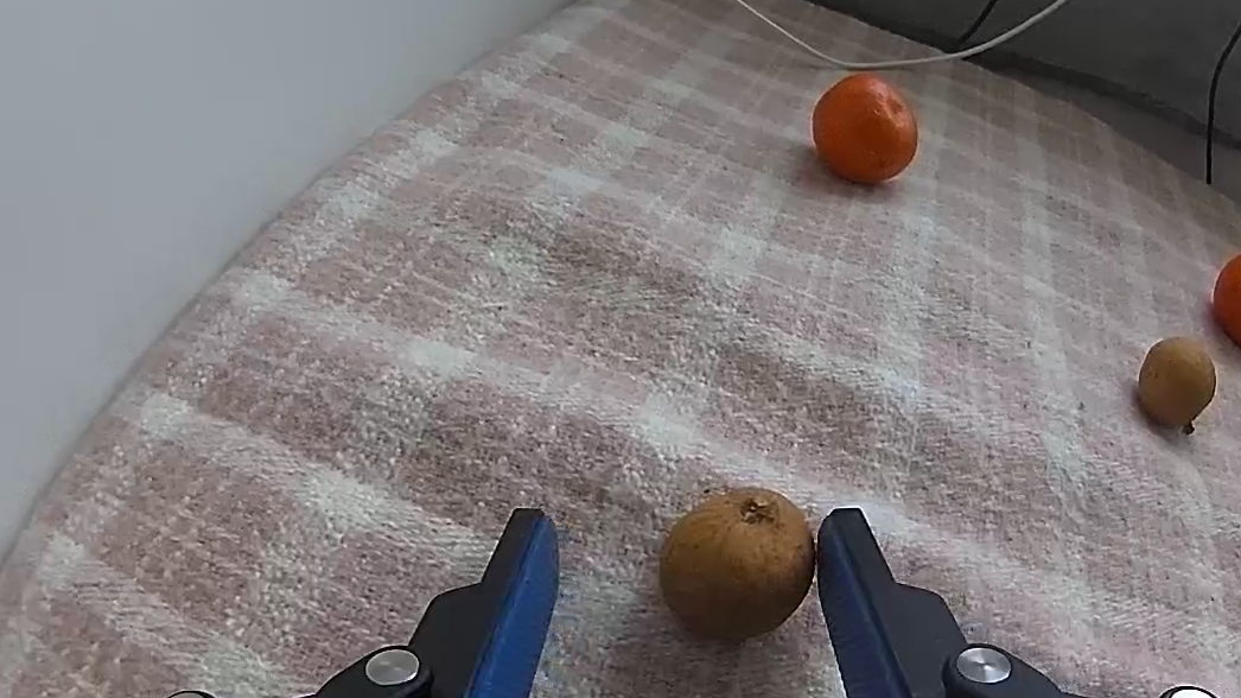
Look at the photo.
Question: For a two-finger grasp, how wide is the brown fruit at (737, 564)? Report lengths in mm.
Answer: 25 mm

Question: Need the farther of the brown fruit at (737, 564) and the blanket at (464, 323) from the camera.
Answer: The blanket

